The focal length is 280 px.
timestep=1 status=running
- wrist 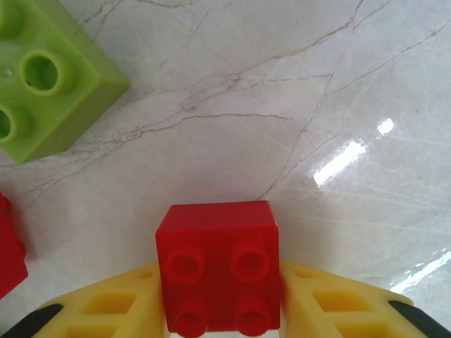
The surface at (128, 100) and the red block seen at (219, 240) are 0.048 m apart.
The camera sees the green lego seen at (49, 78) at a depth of 0.063 m.
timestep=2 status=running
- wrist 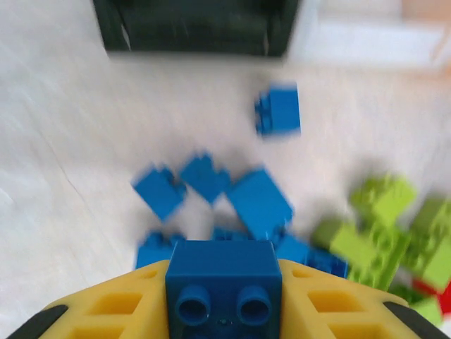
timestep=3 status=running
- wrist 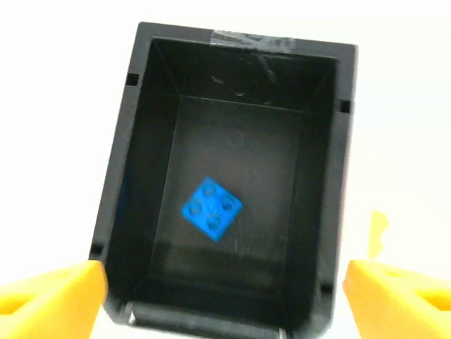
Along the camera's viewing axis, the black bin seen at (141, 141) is 0.164 m out.
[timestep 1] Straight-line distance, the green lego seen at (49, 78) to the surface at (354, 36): 0.078 m.
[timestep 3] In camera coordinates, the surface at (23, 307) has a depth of 0.065 m.
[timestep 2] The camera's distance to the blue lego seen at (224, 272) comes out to 0.075 m.
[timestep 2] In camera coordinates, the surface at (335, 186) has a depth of 0.218 m.
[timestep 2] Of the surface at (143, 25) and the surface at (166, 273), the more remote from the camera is the surface at (143, 25).
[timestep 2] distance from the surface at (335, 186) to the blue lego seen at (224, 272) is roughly 0.170 m
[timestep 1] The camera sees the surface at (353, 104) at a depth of 0.078 m.
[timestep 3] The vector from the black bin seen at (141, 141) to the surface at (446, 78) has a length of 0.246 m.
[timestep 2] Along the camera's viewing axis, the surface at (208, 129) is 0.210 m out.
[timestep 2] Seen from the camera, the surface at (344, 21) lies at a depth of 0.174 m.
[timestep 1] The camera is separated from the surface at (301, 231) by 0.088 m.
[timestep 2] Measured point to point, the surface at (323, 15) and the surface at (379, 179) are 0.120 m apart.
